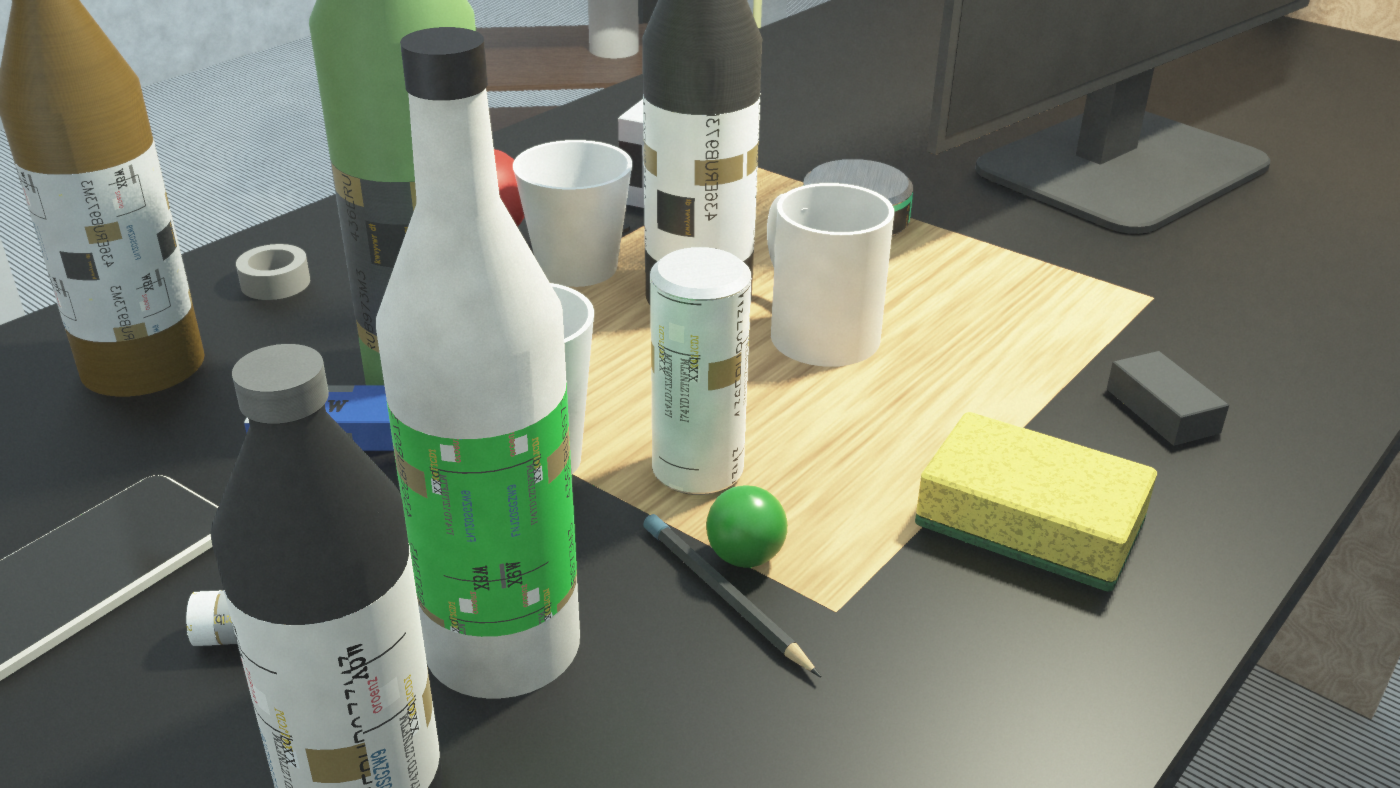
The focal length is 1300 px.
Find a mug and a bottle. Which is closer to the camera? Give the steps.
Mug: pixel (829, 272), depth ~ 80.9 cm
Bottle: pixel (322, 590), depth ~ 45.7 cm
Comparison: 45.7 < 80.9
Answer: bottle
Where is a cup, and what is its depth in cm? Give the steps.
Position in the image: (574, 215)
Edge pixels: (524, 213), (624, 213)
Apparent size = 624 - 524 = 100 px
Physical size ~ 6.9 cm
Depth = focal length * physical size / apparent size = 1300 * 6.9 / 100 = 89.7 cm
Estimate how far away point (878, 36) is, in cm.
139.3
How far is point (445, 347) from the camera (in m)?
0.502
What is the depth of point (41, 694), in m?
0.606
